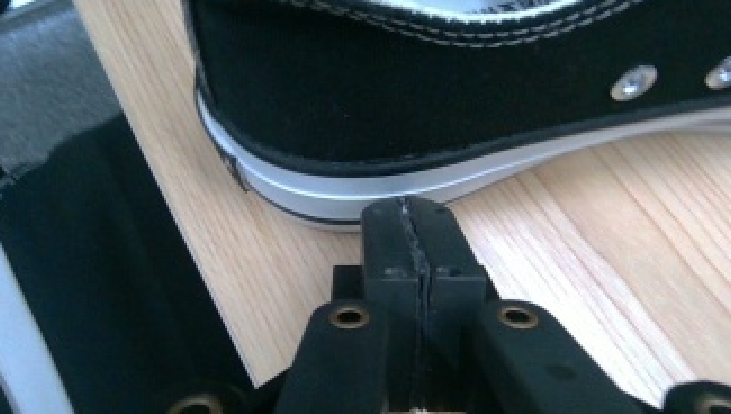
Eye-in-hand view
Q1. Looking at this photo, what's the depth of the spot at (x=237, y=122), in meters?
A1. Roughly 0.111 m.

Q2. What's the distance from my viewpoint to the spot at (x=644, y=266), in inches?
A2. Roughly 5.0 in.

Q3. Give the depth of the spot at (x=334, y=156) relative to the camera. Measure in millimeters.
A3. Roughly 107 mm.

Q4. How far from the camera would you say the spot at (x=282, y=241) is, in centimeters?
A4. Roughly 12.8 cm.

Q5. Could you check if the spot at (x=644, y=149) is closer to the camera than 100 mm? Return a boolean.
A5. False

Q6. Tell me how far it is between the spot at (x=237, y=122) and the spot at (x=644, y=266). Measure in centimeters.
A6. Roughly 10.8 cm.

